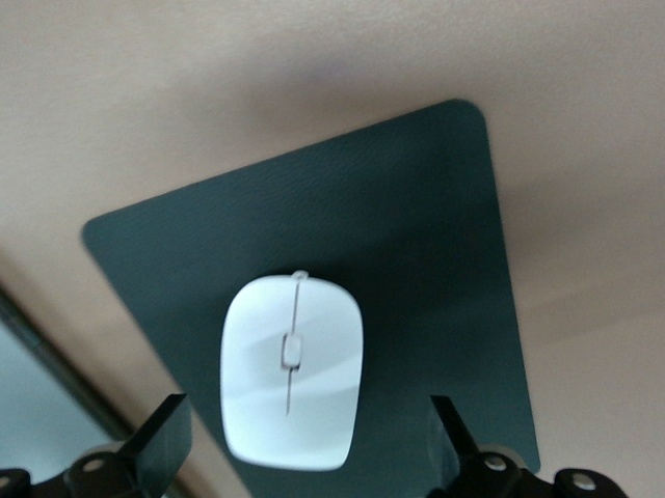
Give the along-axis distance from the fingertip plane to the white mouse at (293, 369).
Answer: Approximately 0.5 centimetres
